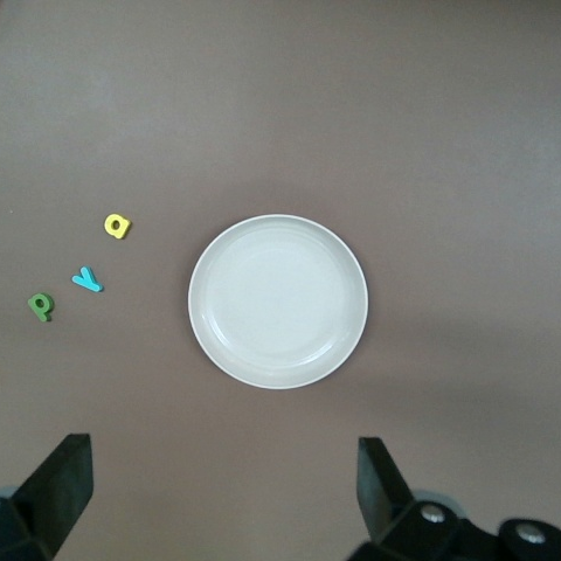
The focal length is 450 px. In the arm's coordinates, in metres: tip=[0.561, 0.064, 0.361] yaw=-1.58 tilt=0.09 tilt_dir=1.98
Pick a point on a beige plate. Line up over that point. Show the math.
Beige plate: pixel (279, 300)
Where the gripper would land: (271, 286)
Gap right in the image ≈ 0.009 m
Gap up in the image ≈ -0.017 m
Image right, in the arm's axes = (cos(yaw), sin(yaw)) = (cos(-1.58), sin(-1.58)) = (-0.009, -1.000)
Image up, in the arm's axes = (-sin(yaw), cos(yaw)) = (1.000, -0.009)
Move = gap right × image right + gap up × image up = 0.009 × (-0.009, -1.000) + (-0.017) × (1.000, -0.009) = (-0.017, -0.009) m
Target = tip + move = (0.561, 0.064) + (-0.017, -0.009) = (0.544, 0.055) m
Length of the move = √((-0.017)² + (-0.009)²) = 0.019 m
Lined up before the move (within 0.02 m)? 0.019 < 0.02, so yes
